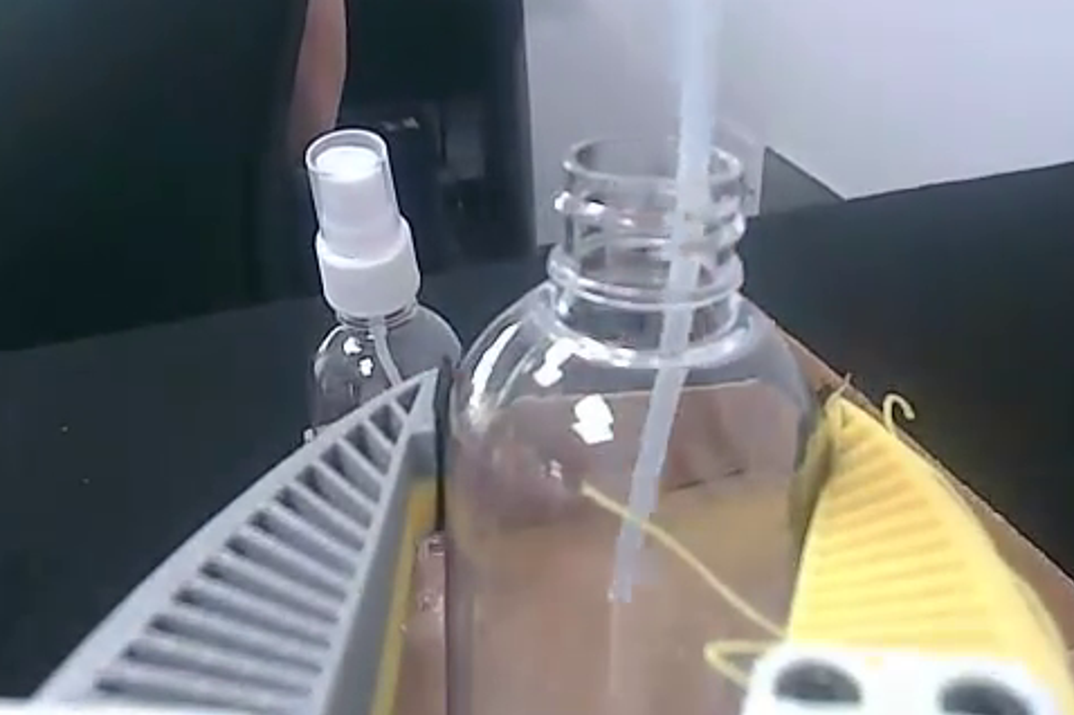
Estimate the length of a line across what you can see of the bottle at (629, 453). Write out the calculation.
True size ≈ 3.8 cm
Endpoints: (446, 453), (805, 453)
Size in pixels = 805 - 446 = 359 px
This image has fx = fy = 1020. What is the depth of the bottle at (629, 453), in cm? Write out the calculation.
Distance from the camera = focal length * true size / size in pixels = 1020 * 3.8 / 359 = 10.8 cm
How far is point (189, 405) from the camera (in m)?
0.407
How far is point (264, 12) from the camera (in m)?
0.638
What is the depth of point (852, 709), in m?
0.072
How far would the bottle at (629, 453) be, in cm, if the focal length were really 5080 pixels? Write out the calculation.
Distance from the camera = focal length * true size / size in pixels = 5080 * 3.8 / 359 = 53.8 cm
